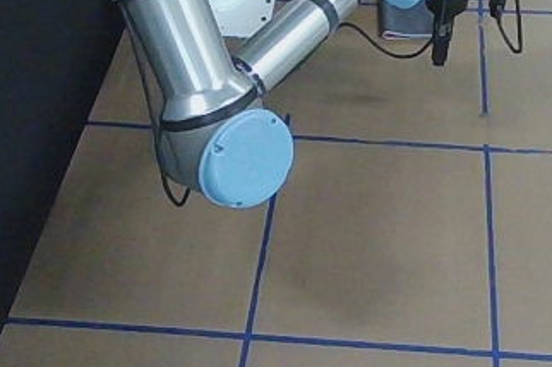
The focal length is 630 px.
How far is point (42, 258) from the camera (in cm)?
110.7
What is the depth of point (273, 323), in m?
1.037
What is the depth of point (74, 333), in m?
1.029
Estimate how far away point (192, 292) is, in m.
1.065
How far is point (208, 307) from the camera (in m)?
1.055
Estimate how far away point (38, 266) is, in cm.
109.5
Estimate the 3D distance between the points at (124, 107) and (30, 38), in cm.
21.0
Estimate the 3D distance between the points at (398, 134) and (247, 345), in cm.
49.5
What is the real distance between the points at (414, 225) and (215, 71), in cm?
56.3
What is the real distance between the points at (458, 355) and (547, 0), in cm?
89.3
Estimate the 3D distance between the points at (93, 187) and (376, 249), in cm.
54.3
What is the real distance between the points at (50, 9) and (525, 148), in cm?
97.7
